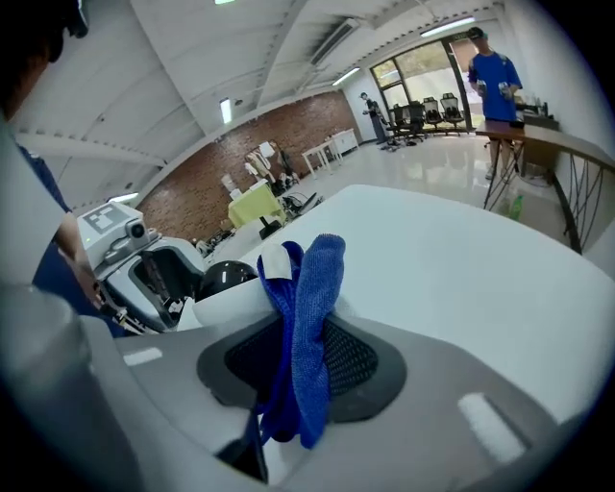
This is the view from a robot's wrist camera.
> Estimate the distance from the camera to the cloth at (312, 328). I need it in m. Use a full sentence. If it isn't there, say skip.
The estimated depth of the cloth at (312, 328) from the camera is 0.09 m.
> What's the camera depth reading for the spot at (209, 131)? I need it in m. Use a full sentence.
In camera coordinates, the spot at (209, 131) has a depth of 3.05 m.
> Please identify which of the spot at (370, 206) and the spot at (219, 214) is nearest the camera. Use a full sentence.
Measured from the camera, the closer of the spot at (370, 206) and the spot at (219, 214) is the spot at (370, 206).
